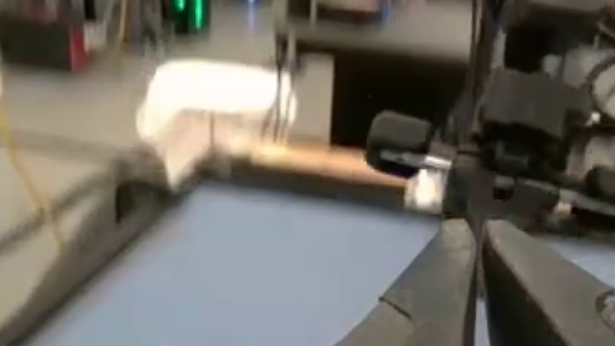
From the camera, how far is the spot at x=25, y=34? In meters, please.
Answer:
Close to 4.824 meters.
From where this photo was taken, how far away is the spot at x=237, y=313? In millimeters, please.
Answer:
Its depth is about 657 millimeters.
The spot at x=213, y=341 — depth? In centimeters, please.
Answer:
It's 61.5 centimeters away.
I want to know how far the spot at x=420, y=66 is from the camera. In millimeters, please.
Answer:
The camera is 1178 millimeters from the spot at x=420, y=66.
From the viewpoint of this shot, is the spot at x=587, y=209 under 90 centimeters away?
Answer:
yes
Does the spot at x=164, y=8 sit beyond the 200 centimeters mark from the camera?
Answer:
yes
